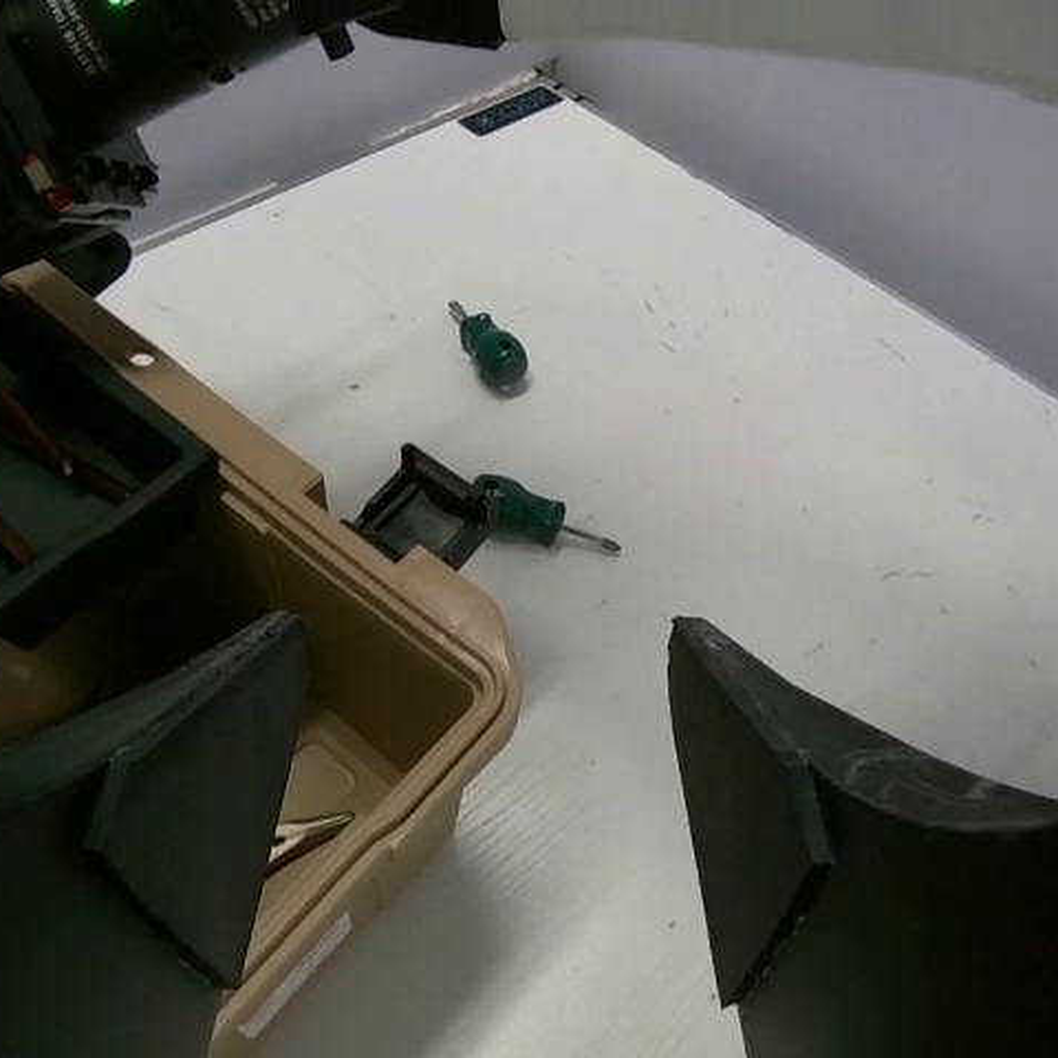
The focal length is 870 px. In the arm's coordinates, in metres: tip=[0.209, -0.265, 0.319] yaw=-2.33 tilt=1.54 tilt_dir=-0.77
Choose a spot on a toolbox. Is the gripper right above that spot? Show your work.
Toolbox: at (411, 699)
Where the gripper would land: (440, 978)
Offset right in the image ≈ -0.019 m
Offset up in the image ≈ 0.083 m
Image right, in the arm's axes = (cos(yaw), sin(yaw)) = (cos(-2.33), sin(-2.33)) = (-0.688, -0.725)
Image up, in the arm's axes = (-sin(yaw), cos(yaw)) = (0.725, -0.688)
Move = offset right * image right + offset up * image up = -0.019 * (-0.688, -0.725) + 0.083 * (0.725, -0.688) = (0.073, -0.043) m
New position = tip + move = (0.209, -0.265) + (0.073, -0.043) = (0.282, -0.308) m
Length of the move = sqrt(0.073^2 + (-0.043)^2) = 0.085 m
Lined up (within 0.02 m)? 0.085 >= 0.02, so no
